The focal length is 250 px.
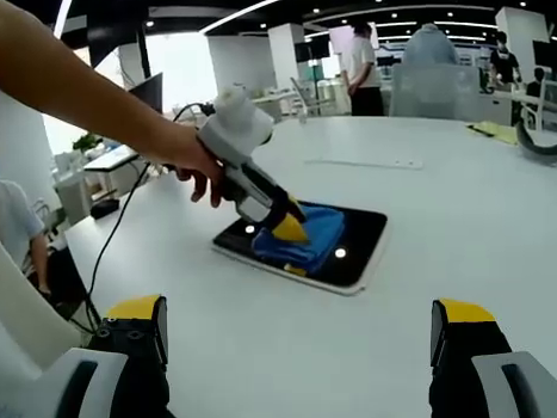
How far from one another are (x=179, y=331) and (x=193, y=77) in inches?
214.04

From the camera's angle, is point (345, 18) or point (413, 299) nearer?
point (413, 299)

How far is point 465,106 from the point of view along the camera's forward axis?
2.712ft

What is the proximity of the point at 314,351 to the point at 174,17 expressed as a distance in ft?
17.967

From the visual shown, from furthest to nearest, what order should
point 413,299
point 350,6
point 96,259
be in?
point 350,6
point 96,259
point 413,299

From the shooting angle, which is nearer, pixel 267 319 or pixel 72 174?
pixel 267 319

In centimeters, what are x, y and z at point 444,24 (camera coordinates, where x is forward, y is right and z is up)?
(418.7, 440.0, 476.8)

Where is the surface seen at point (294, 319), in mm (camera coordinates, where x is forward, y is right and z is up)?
(238, 15, -112)

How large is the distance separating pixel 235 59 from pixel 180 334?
623.6 cm

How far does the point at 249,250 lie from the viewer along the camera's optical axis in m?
0.347

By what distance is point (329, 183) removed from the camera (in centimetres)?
50.3

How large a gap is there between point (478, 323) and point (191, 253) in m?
0.369

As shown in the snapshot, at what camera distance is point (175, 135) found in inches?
10.48

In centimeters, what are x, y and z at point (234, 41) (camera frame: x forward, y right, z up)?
(503.4, -110.7, 401.8)

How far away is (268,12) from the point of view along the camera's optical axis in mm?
4578

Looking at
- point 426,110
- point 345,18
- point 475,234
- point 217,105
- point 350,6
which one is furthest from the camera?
point 345,18

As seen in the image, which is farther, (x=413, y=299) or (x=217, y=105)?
(x=217, y=105)

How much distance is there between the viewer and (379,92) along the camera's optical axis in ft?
7.694

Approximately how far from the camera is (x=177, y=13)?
10.896 feet

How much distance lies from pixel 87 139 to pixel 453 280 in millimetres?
3203

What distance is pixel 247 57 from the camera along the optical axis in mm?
5416

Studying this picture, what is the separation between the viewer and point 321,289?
0.873 ft

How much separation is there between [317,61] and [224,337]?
446.5cm
